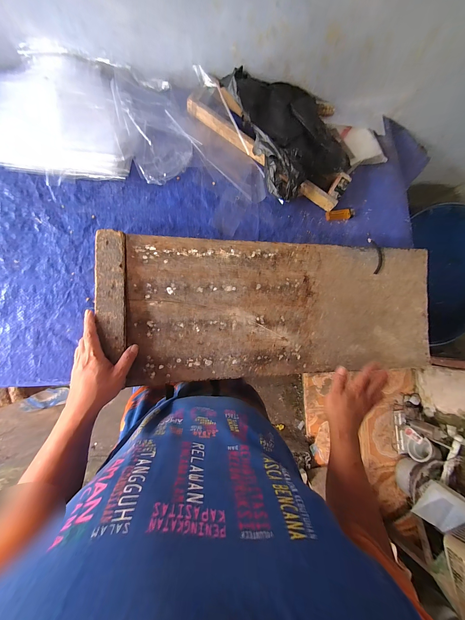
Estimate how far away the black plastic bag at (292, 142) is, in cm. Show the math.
Edges: (237, 67), (297, 196)
Actual span ~ 35.0 cm
Span in pixels = sqrt((297 - 237)**2 + (196 - 67)**2) = 142 px
Focal length ~ 230 px
Depth = focal length * actual span / span in pixels = 230 * 35.0 / 142 = 56.7 cm
